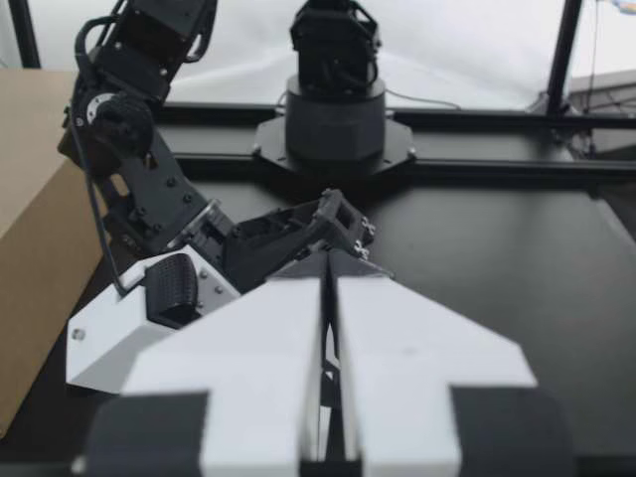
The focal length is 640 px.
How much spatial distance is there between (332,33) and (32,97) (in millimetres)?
304

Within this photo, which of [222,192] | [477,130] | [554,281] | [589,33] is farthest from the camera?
[589,33]

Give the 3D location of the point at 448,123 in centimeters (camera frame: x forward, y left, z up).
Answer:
(89.5, -15.6, 15.7)

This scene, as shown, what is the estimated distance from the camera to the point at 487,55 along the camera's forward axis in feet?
3.143

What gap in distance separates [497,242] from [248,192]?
0.929 feet

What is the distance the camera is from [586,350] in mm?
522

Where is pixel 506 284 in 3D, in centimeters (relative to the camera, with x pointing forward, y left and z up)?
(59.3, -15.7, -4.6)

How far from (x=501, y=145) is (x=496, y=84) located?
173 millimetres

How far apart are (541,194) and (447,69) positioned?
349 millimetres

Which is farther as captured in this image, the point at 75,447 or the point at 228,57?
the point at 228,57

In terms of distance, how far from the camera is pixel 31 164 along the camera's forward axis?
0.509m

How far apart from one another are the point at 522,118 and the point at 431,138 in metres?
0.141

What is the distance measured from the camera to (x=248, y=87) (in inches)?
39.72

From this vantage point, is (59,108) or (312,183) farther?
(312,183)

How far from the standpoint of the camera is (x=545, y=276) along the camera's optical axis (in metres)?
0.604

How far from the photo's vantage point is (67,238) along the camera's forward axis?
20.89 inches

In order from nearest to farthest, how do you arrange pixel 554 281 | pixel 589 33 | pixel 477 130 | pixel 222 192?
pixel 554 281 → pixel 222 192 → pixel 477 130 → pixel 589 33

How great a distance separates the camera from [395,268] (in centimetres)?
61.2

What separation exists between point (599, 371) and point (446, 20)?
634 millimetres

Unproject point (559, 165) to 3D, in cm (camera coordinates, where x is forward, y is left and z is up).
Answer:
(76.7, -26.9, 8.5)

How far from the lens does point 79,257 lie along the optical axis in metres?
0.559

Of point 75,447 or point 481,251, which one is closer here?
point 75,447

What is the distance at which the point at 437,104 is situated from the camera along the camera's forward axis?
0.945 metres
